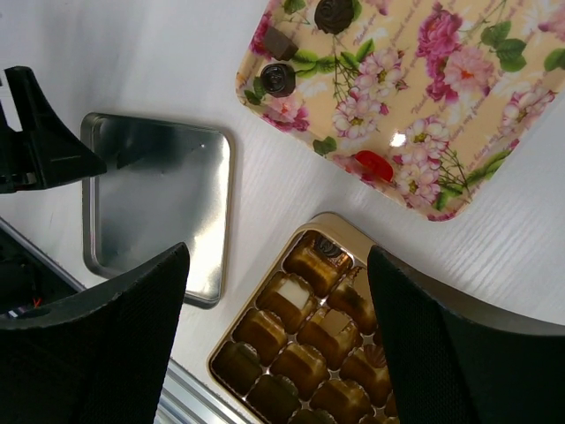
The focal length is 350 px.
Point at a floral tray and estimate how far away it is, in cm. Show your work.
Position in the image: (433, 86)
Edge pixels: (252, 110), (544, 110)
Apparent span = 544 - 252 = 292 px
Real span ≈ 21.0 cm
Distance = focal length × real span / apparent span = 350 × 21.0 / 292 = 25.2 cm
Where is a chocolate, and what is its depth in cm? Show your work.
Position in the image: (334, 13)
Edge pixels: (314, 17), (353, 17)
Apparent span = 353 - 314 = 39 px
Real span ≈ 3.0 cm
Distance = focal length × real span / apparent span = 350 × 3.0 / 39 = 26.9 cm
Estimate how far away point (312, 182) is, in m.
0.304
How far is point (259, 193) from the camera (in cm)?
32.3
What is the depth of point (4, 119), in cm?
27.2
